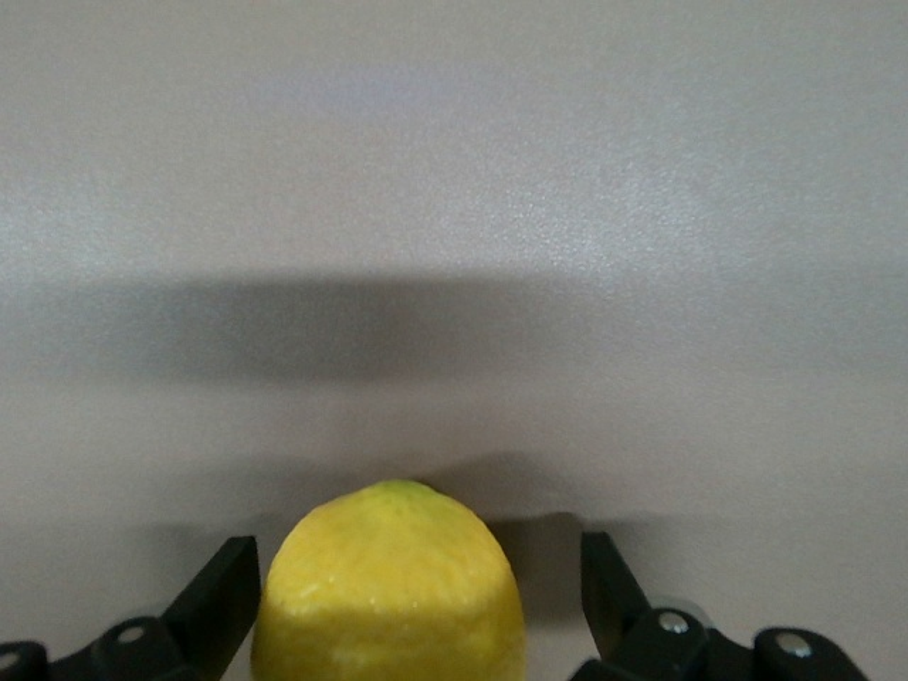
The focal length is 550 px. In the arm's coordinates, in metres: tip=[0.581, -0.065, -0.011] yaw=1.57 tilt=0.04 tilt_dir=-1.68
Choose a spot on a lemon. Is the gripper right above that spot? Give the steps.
Lemon: pixel (392, 588)
Going straight down, the gripper lands at: (421, 542)
Error right in the image ≈ -0.001 m
Error up in the image ≈ 0.015 m (measured parallel to the ground, though from here the point appears below the landing spot)
Image right, in the arm's axes = (cos(yaw), sin(yaw)) = (cos(1.57), sin(1.57)) = (0.001, 1.000)
Image up, in the arm's axes = (-sin(yaw), cos(yaw)) = (-1.000, 0.001)
Move = error right · image right + error up · image up = -0.001 · (0.001, 1.000) + 0.015 · (-1.000, 0.001) = (-0.015, -0.001) m
Target = tip + move = (0.581, -0.065) + (-0.015, -0.001) = (0.566, -0.066) m
Distance to move = √((-0.015)² + (-0.001)²) = 0.015 m
Lined up (within 0.02 m)? 0.015 < 0.02, so yes
